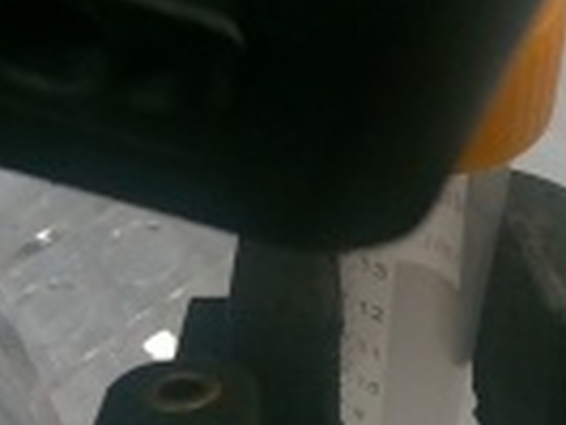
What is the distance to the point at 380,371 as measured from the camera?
0.091 meters

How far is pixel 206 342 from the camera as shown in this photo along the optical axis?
8.6cm

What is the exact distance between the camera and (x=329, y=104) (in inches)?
1.98

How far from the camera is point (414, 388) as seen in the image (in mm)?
93

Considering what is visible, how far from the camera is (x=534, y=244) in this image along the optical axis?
0.084 meters

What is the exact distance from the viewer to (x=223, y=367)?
7.5 centimetres

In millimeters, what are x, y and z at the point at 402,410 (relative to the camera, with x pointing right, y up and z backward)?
(12, -21, -95)

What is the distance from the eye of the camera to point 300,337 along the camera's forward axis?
77 millimetres

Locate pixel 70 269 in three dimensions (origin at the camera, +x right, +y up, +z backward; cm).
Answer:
(-4.0, -1.1, -17.8)

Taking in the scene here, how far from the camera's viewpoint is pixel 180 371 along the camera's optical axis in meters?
0.075

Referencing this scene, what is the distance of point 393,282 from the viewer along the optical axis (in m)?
0.083

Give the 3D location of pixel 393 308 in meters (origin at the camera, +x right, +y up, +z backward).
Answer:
(0.010, -0.009, -0.085)
